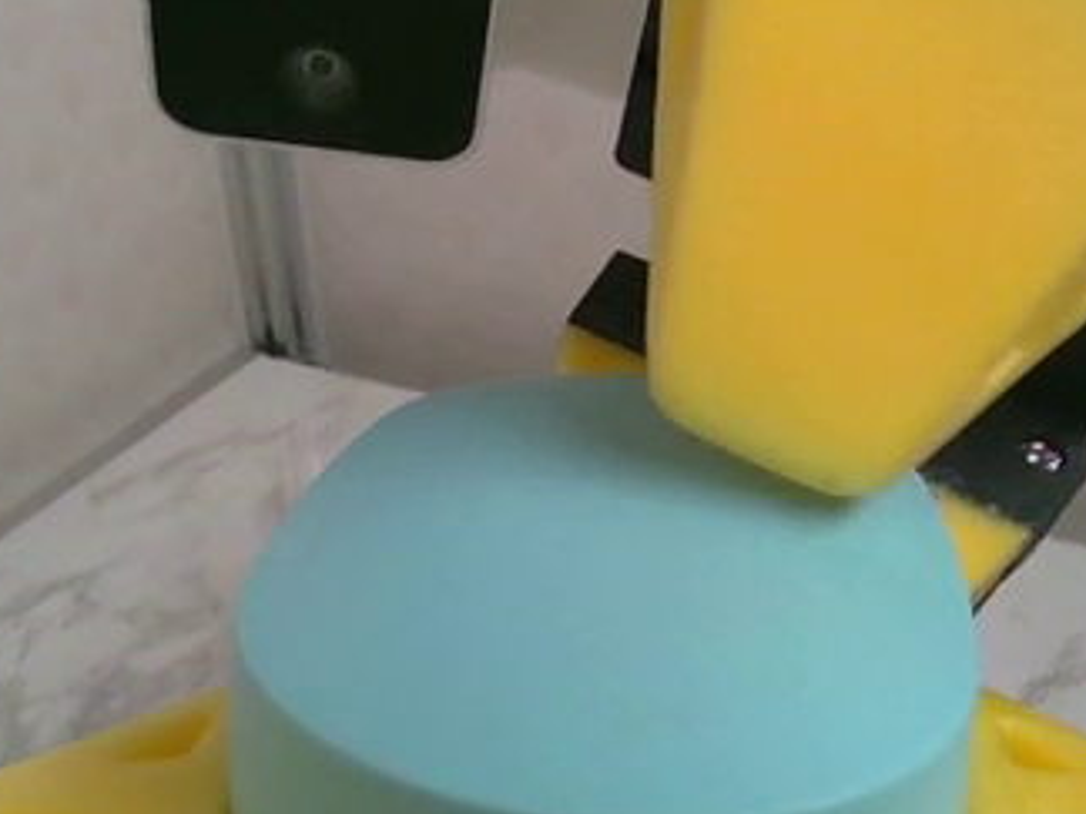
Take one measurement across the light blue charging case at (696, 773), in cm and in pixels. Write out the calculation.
True size: about 3.5 cm
Edge pixels: (232, 773), (963, 773)
Size in the image = 963 - 232 = 731 px
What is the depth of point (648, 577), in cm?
6.5
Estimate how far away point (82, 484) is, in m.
0.731
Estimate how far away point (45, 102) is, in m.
0.706
